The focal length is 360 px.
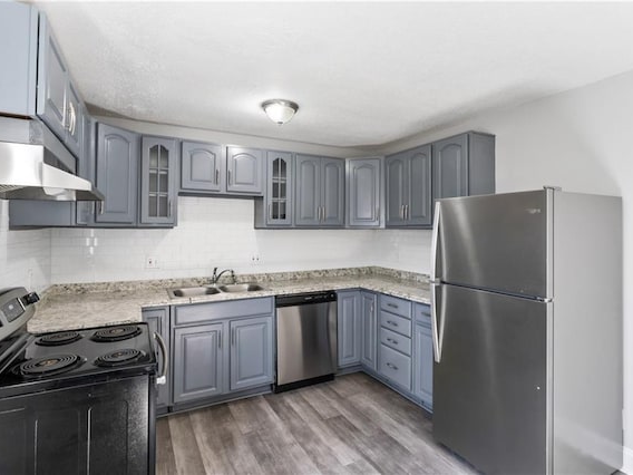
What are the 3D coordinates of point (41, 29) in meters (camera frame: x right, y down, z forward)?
(-1.09, -0.83, 1.48)

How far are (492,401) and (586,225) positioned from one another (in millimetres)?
1129

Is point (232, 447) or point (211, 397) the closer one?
point (232, 447)

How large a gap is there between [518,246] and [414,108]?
154cm

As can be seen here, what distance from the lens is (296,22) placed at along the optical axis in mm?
1740

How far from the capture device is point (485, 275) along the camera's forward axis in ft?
6.89

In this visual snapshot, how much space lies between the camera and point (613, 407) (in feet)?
6.92

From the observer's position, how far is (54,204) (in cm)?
249

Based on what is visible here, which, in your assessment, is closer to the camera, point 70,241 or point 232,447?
point 232,447

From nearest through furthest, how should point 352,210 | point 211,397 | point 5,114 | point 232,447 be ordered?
point 5,114
point 232,447
point 211,397
point 352,210

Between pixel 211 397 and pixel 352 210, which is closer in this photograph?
pixel 211 397

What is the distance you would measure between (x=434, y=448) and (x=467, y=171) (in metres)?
2.07

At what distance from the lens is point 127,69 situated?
2.30m

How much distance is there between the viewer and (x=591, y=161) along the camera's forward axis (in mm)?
2371

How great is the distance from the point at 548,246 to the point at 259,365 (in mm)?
2491

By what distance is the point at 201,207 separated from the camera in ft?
12.0

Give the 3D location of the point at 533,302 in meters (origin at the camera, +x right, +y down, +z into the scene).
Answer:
(1.12, 0.34, 1.85)

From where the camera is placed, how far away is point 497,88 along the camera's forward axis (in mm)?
2494

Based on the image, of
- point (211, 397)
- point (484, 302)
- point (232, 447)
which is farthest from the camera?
point (211, 397)

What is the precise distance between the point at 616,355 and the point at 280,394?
100 inches

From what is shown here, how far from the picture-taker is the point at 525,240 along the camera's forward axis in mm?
1893

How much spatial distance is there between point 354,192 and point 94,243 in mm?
2533

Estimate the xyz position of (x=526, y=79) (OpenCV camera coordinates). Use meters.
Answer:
(1.38, -1.03, 2.34)
